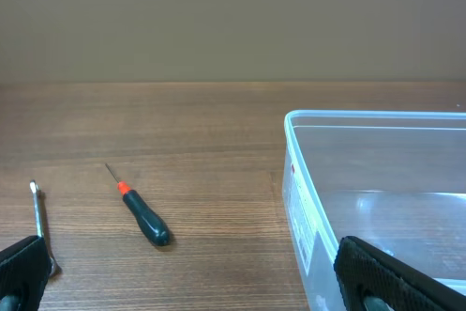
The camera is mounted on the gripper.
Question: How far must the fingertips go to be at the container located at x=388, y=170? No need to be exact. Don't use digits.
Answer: Thirty-one centimetres.

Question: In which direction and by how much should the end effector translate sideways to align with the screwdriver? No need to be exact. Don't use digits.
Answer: Left: four centimetres.

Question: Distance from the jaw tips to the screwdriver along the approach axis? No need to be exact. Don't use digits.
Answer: Sixteen centimetres.

